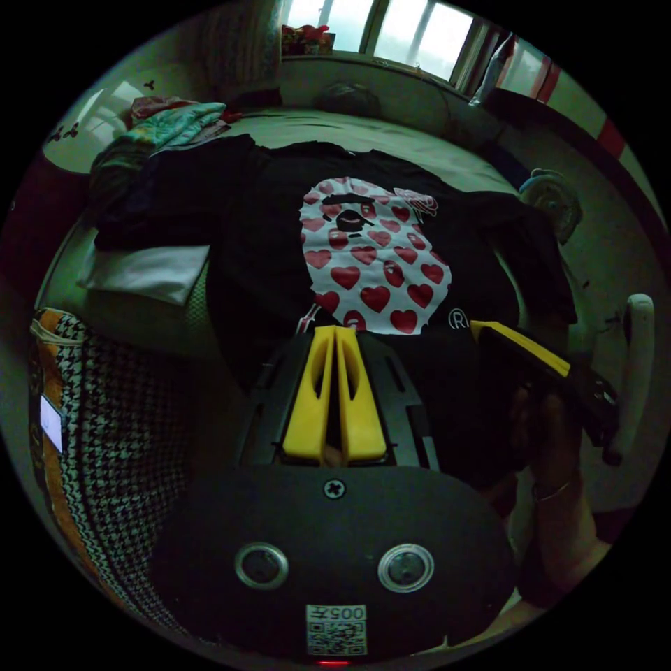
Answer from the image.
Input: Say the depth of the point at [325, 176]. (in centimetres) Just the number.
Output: 43.9
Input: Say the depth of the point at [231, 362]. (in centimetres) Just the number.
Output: 32.1
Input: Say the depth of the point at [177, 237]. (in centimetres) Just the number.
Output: 29.5
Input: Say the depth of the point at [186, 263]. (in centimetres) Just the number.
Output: 30.4
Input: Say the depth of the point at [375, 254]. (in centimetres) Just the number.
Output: 37.7
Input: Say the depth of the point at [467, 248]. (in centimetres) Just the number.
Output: 43.1
